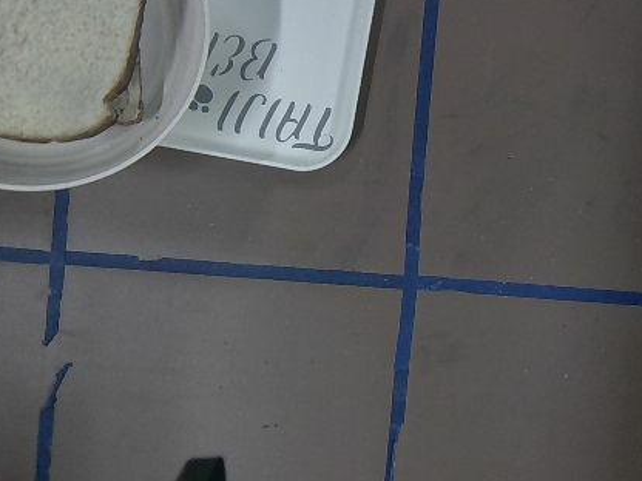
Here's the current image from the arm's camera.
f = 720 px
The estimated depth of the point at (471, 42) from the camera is 0.490 m.
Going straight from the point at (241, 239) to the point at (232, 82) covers 0.109 m.
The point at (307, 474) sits 0.517 m from the camera.
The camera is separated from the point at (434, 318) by 0.505 m.
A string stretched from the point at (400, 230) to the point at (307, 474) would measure 0.184 m.
